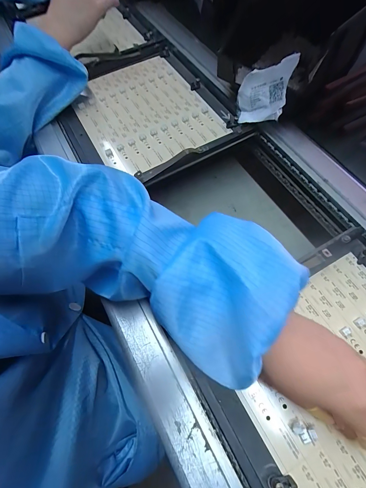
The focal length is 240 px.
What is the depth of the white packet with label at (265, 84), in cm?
36.7
